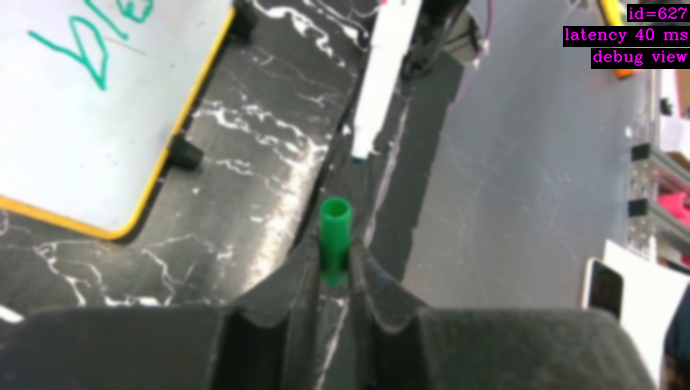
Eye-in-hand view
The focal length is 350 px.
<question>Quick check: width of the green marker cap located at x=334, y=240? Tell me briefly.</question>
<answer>roughly 0.011m</answer>
